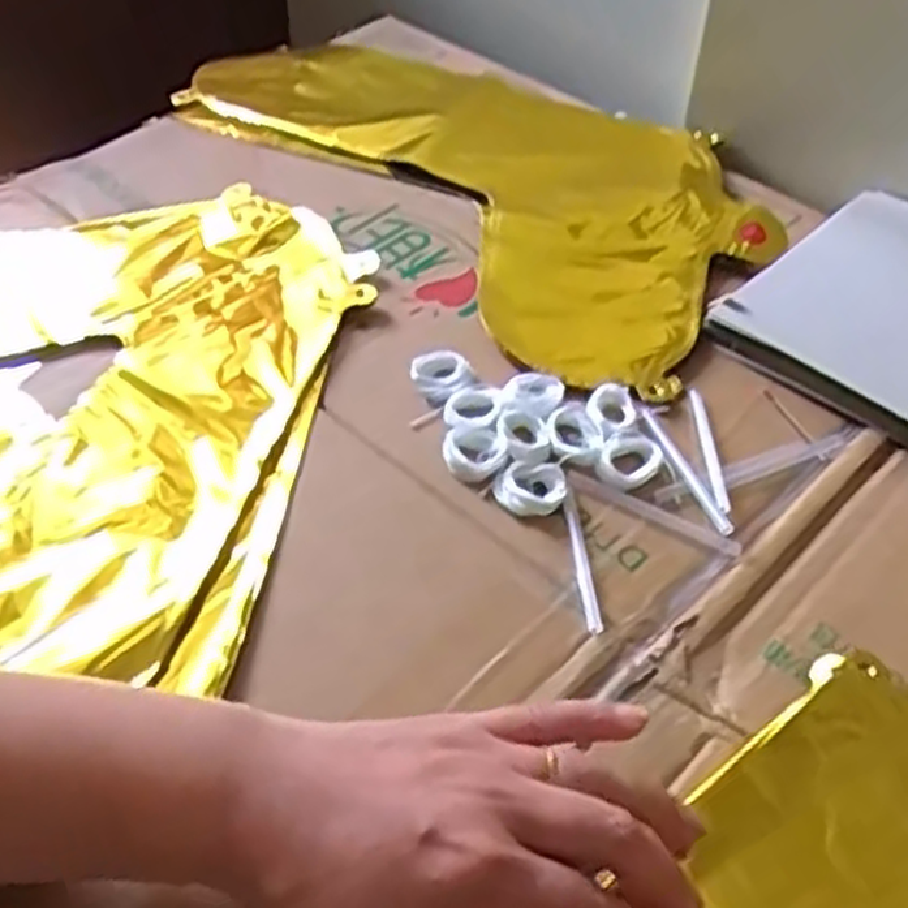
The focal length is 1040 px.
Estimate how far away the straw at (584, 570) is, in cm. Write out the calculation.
Edge pixels: (566, 495), (597, 635)
Physical span ≈ 6.0 cm
Apparent span = sqrt((597 - 566)^2 + (635 - 495)^2) = 143 px
Depth = focal length * physical span / apparent span = 1040 * 6.0 / 143 = 43.6 cm
